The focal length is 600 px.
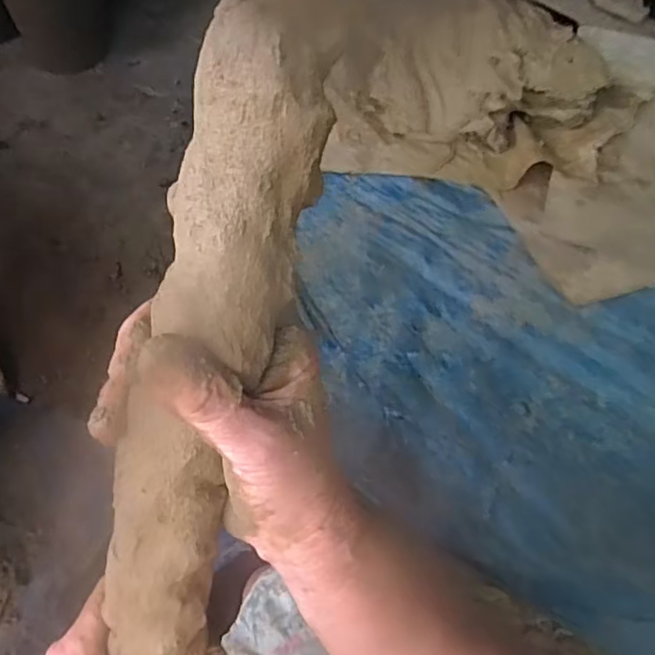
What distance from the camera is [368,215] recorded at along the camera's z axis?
0.76m

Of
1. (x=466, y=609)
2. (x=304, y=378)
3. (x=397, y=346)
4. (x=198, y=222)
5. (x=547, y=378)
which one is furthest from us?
(x=466, y=609)

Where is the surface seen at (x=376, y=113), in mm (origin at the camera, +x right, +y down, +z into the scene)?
(56, -247, 712)

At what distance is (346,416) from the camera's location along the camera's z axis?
1.05 meters

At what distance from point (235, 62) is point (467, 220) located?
53.9 cm

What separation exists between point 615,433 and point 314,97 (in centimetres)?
67.5

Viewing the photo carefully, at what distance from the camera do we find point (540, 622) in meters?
1.01

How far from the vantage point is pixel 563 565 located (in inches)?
36.61

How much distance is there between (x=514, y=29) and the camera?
2.228 feet

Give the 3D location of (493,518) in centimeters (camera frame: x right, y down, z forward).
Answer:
(25.7, 30.0, 93.4)

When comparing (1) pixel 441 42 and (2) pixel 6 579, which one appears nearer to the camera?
(2) pixel 6 579

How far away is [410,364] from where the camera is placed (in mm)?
845

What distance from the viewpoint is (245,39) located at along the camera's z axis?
6.87 inches

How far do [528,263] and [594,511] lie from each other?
1.268 ft

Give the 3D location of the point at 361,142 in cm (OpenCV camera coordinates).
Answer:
(3.7, -20.8, 69.1)

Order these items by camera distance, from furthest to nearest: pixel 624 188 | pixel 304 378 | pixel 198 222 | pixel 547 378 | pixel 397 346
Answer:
pixel 397 346
pixel 547 378
pixel 624 188
pixel 304 378
pixel 198 222

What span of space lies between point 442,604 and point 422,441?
35.5 centimetres

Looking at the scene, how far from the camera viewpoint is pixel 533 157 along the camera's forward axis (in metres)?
0.67

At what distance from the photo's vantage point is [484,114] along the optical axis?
0.68 m

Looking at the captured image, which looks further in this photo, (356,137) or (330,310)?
(330,310)

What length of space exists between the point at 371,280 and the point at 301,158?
62.3cm

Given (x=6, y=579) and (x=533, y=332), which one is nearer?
(x=6, y=579)

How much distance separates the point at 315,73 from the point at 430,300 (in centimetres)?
60.4
